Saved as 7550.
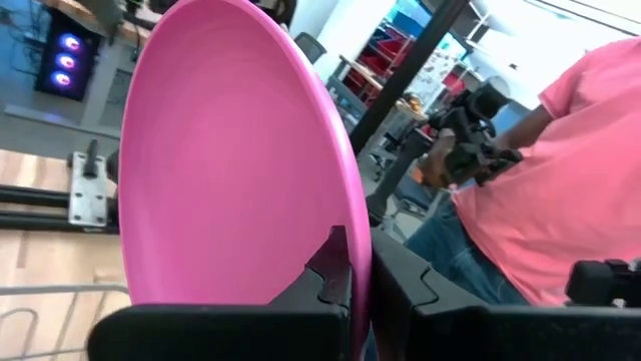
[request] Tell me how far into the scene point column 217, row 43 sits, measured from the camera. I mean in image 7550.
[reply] 0.5 ft
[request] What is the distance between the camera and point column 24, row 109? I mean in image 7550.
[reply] 5.6 ft
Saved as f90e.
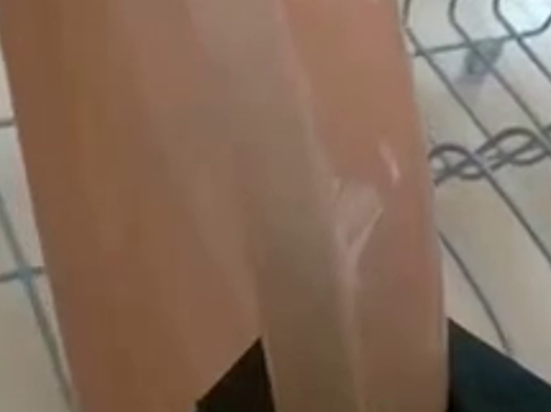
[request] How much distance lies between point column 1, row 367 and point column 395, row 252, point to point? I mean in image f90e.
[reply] 0.7 ft
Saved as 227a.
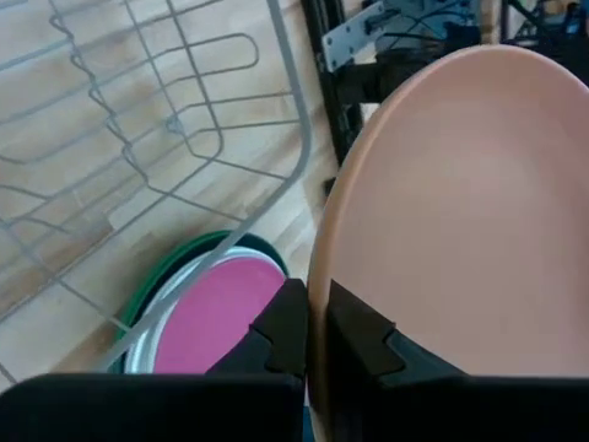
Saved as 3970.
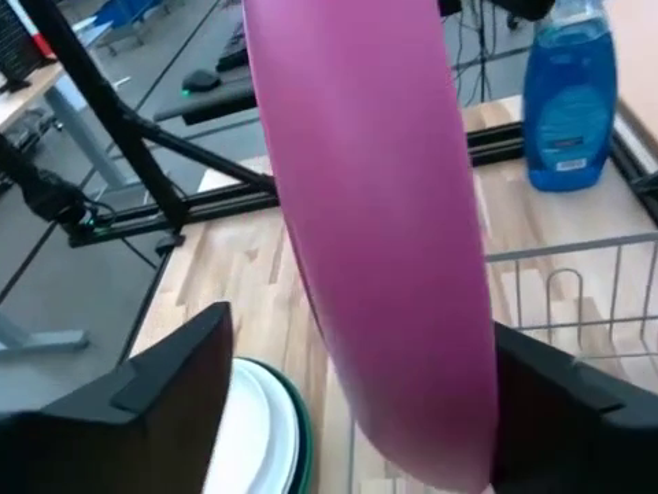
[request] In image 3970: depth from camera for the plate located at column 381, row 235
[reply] 0.2 ft
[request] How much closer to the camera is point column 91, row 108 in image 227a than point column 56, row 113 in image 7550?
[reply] 4.8 ft
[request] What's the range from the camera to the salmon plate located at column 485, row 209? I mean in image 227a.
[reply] 0.5 ft
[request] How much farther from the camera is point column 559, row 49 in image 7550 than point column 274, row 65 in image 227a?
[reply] 11.6 ft
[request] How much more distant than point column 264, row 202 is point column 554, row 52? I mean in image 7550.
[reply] 13.0 ft
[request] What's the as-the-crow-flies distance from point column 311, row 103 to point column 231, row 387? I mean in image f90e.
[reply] 0.1 ft
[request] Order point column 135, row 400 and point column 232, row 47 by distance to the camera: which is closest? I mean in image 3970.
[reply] point column 135, row 400
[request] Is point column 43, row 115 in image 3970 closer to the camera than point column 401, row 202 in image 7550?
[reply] no
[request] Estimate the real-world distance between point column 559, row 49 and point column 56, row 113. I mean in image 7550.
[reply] 17.0 ft
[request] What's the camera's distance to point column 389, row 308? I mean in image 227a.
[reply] 0.4 ft
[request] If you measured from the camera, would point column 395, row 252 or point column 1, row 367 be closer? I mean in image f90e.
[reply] point column 395, row 252
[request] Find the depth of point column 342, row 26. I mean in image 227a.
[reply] 1.9 ft
